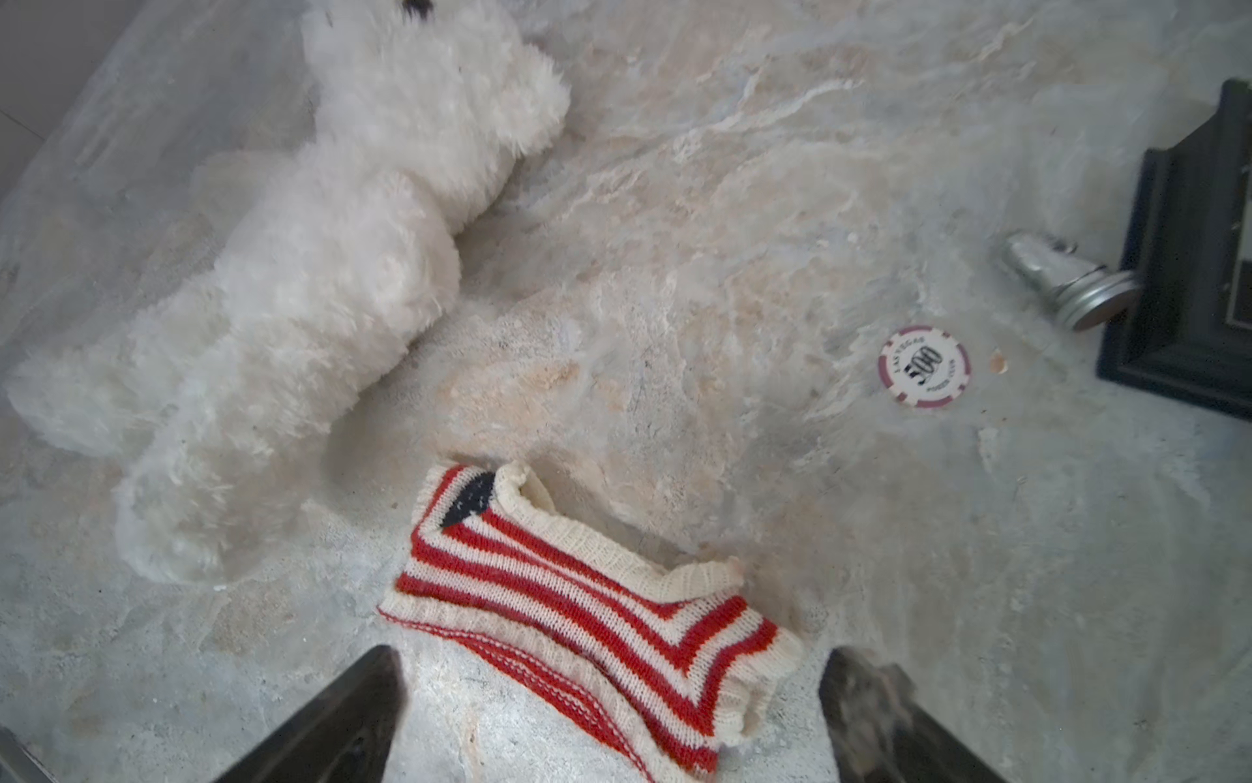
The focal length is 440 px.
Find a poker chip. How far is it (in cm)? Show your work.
Position in the image: (923, 360)
Edge pixels: (895, 396), (953, 337)
Apparent span = √((953 - 895)² + (396 - 337)²) = 83 px
Physical span ≈ 4.1 cm
Depth = focal length · physical span / apparent span = 440 · 4.1 / 83 = 21.7 cm
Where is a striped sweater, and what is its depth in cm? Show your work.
Position in the image: (645, 648)
Edge pixels: (418, 500), (762, 714)
Apparent span = √((762 - 418)² + (714 - 500)²) = 405 px
Physical span ≈ 19.5 cm
Depth = focal length · physical span / apparent span = 440 · 19.5 / 405 = 21.2 cm
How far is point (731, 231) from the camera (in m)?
0.26
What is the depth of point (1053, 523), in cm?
19.7
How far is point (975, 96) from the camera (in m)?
0.25
